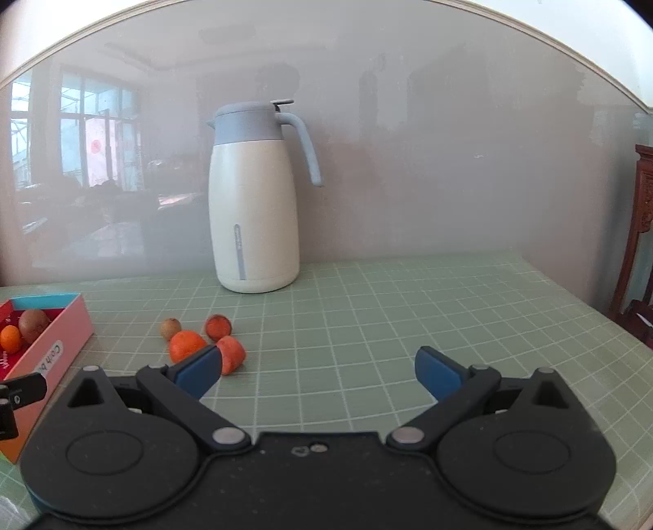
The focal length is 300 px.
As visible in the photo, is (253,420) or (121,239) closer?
(253,420)

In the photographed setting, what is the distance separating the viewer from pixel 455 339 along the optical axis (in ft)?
1.01

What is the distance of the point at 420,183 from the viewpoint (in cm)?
51.6

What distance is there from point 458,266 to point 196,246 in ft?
1.55

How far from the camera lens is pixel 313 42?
0.41 metres

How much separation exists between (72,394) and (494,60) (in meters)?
0.74

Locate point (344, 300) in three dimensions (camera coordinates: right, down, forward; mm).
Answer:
(34, 30, 402)

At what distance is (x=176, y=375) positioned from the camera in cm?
9.1

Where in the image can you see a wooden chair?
[643, 197]

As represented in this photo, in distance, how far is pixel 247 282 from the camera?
415mm

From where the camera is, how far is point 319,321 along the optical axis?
0.36m

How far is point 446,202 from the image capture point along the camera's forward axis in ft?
1.74

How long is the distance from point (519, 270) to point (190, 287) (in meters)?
0.57

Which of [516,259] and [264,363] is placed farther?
[516,259]

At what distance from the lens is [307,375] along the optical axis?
272mm

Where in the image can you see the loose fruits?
[186, 345]

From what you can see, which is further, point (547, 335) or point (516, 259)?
point (516, 259)

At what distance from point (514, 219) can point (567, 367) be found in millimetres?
425

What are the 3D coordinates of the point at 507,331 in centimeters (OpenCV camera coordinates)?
(22.4, 6.4, 31.0)
